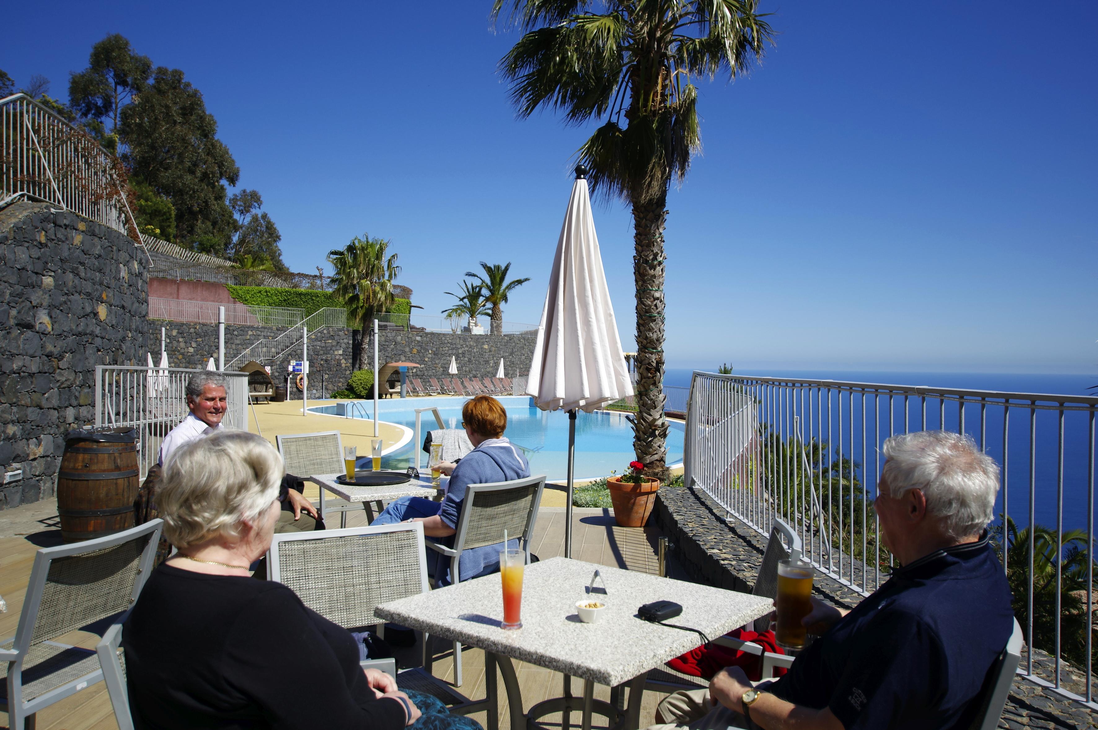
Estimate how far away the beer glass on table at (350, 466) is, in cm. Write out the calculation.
Endpoints: (350, 446), (350, 481)
True span ~ 19.7 cm
Apparent span = 481 - 446 = 35 px
Focal length ~ 650 px
Depth = focal length * true span / apparent span = 650 * 19.7 / 35 = 365.9 cm
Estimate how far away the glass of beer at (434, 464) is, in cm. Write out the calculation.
Endpoints: (436, 442), (433, 488)
True span ~ 27.0 cm
Apparent span = sqrt((436 - 433)**2 + (488 - 442)**2) = 46 px
Depth = focal length * true span / apparent span = 650 * 27.0 / 46 = 381.5 cm
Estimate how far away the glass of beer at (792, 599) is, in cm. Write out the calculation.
Endpoints: (795, 559), (791, 648)
True span ~ 21.8 cm
Apparent span = sqrt((795 - 791)**2 + (648 - 559)**2) = 89 px
Depth = focal length * true span / apparent span = 650 * 21.8 / 89 = 159.2 cm
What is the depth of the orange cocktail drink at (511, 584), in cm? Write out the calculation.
Endpoints: (511, 549), (511, 629)
True span ~ 20.3 cm
Apparent span = 629 - 549 = 80 px
Depth = focal length * true span / apparent span = 650 * 20.3 / 80 = 164.9 cm
